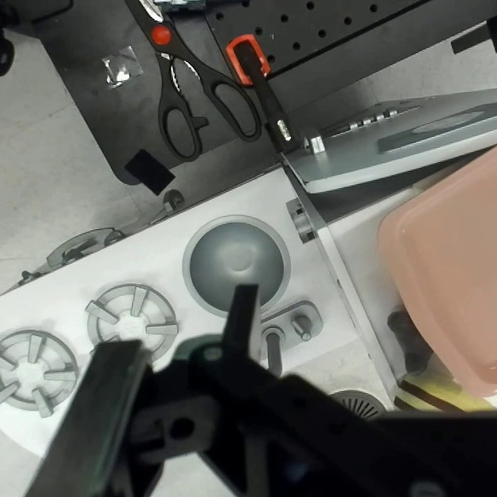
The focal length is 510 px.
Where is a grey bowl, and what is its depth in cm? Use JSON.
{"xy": [237, 250], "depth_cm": 78.0}
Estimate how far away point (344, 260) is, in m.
0.381
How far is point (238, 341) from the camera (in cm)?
12.5
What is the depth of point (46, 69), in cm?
109.4
